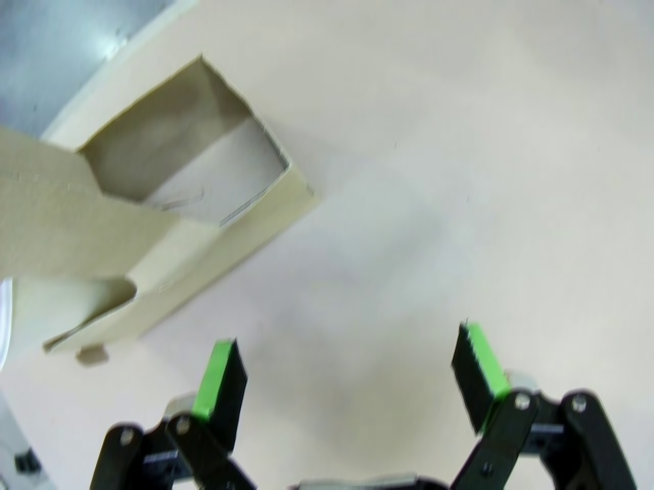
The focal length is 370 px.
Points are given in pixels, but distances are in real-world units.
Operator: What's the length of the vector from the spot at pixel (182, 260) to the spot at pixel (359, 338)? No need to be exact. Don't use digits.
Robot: Twelve centimetres
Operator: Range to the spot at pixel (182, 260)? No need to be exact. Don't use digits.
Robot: Seventeen centimetres
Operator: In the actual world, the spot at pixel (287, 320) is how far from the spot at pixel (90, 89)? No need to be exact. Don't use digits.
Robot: Twenty-nine centimetres
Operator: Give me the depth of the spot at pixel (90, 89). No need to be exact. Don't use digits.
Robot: Twenty-eight centimetres
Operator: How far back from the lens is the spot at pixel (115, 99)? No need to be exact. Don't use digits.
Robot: Twenty-seven centimetres
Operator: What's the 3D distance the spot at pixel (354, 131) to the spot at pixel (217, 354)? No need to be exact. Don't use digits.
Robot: Eighteen centimetres
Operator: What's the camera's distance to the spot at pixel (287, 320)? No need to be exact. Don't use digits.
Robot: Twenty-four centimetres
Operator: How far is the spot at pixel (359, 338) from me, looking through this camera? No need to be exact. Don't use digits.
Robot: Twenty-three centimetres
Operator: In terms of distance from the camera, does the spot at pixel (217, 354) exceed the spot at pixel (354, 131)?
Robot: No
